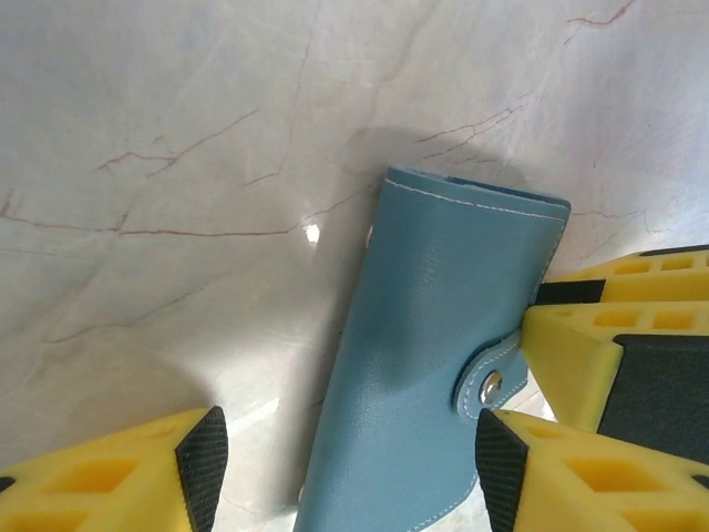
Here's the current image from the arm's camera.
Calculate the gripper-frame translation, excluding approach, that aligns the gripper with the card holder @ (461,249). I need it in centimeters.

Correction is 2.3 cm to the right and 3.5 cm up.

